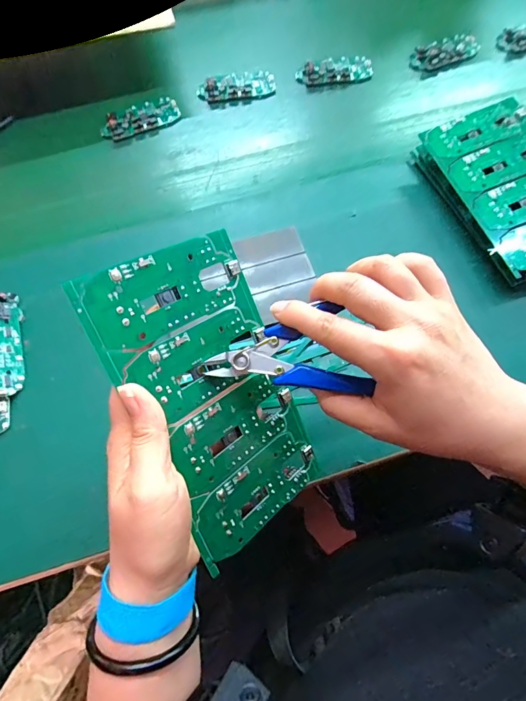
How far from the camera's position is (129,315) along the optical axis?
21.6cm

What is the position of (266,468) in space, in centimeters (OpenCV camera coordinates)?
(0.2, 8.1, 27.2)

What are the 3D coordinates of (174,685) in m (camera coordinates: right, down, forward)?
(-0.049, 0.186, 0.220)

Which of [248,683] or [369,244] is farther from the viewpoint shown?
[369,244]

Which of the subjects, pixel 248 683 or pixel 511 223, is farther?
pixel 511 223

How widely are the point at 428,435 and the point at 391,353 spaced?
0.167 feet

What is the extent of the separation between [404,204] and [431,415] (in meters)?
0.300

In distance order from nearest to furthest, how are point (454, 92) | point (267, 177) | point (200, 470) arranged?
1. point (200, 470)
2. point (267, 177)
3. point (454, 92)

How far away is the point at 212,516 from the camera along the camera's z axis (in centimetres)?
24.3

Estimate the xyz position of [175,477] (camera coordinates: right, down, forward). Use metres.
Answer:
(-0.045, 0.066, 0.205)

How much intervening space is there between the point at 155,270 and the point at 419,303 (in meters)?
0.148

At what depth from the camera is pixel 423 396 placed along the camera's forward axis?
200mm

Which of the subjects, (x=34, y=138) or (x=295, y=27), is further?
(x=295, y=27)

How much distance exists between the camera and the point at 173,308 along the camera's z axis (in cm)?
23.3

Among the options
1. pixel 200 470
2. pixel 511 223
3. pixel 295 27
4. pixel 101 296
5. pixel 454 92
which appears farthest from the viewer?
pixel 295 27

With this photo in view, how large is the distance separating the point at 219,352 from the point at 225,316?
24mm

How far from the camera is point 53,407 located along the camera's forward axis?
0.351 meters

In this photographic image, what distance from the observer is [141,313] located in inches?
8.66

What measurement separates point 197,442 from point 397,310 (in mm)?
138

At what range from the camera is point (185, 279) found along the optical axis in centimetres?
23.9

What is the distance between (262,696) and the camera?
21.6 cm

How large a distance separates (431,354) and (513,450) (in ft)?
0.235

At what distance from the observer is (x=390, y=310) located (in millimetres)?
206
